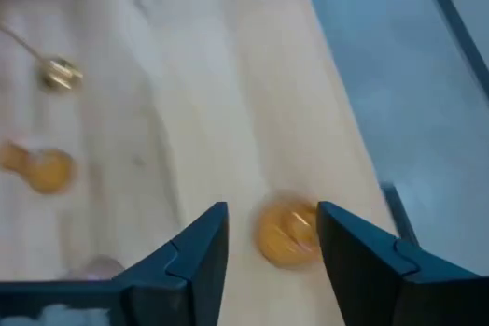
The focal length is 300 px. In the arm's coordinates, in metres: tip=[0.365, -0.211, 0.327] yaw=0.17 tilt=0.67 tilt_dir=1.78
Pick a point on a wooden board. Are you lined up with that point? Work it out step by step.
Wooden board: pixel (205, 120)
Going straight down, the gripper lands at: (267, 244)
Offset right in the image ≈ -0.064 m
Offset up in the image ≈ 0.126 m
Image right, in the arm's axes = (cos(yaw), sin(yaw)) = (cos(0.17), sin(0.17)) = (0.986, 0.169)
Image up, in the arm's axes = (-sin(yaw), cos(yaw)) = (-0.169, 0.986)
Move = offset right × image right + offset up × image up = -0.064 × (0.986, 0.169) + 0.126 × (-0.169, 0.986) = (-0.084, 0.113) m
Goal = tip + move = (0.365, -0.211) + (-0.084, 0.113) = (0.281, -0.098) m
Length of the move = √((-0.084)² + 0.113²) = 0.141 m
Lined up (within 0.02 m)? 0.141 ≥ 0.02, so no
